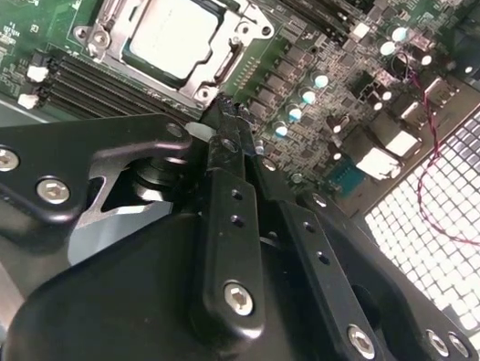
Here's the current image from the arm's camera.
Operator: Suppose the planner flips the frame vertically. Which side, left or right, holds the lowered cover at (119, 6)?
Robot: left
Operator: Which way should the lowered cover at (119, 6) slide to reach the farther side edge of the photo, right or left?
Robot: right
